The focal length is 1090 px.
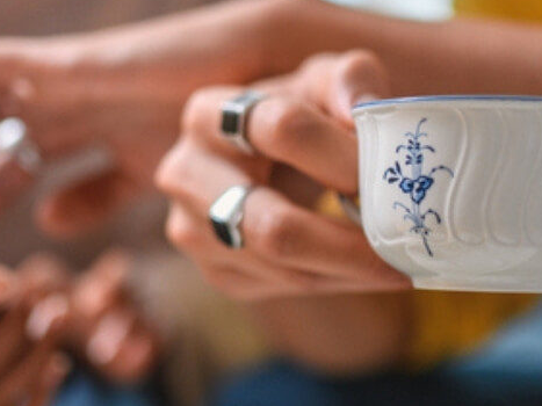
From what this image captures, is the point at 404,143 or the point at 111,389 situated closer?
the point at 404,143

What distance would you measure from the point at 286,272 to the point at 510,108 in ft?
0.50

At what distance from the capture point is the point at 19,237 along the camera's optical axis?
2.79 feet

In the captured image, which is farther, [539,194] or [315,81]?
[315,81]

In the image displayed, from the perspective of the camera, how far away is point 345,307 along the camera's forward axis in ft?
2.71

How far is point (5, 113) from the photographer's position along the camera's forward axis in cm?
61

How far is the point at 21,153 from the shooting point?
2.11ft

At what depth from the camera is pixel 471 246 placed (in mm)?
386

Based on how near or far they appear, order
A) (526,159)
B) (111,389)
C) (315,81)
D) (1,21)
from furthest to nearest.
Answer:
(111,389), (1,21), (315,81), (526,159)

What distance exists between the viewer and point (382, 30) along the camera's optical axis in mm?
534

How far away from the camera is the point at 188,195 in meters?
0.50

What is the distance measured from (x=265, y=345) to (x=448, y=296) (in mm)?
163

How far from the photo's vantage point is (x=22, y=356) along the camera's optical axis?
2.30ft

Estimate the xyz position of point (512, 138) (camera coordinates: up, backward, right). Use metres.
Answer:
(0.02, -0.37, 0.08)

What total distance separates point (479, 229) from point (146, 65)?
9.4 inches

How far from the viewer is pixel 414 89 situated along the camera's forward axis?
0.52 metres

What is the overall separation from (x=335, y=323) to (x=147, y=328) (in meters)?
0.15

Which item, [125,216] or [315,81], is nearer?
[315,81]

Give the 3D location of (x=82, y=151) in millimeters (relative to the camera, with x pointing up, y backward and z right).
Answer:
(33, -687, -119)

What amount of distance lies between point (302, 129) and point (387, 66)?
0.31 ft

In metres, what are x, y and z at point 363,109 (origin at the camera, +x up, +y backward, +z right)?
(0.03, -0.40, 0.03)

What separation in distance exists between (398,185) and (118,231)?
1.87 ft

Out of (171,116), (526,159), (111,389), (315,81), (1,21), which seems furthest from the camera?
(111,389)
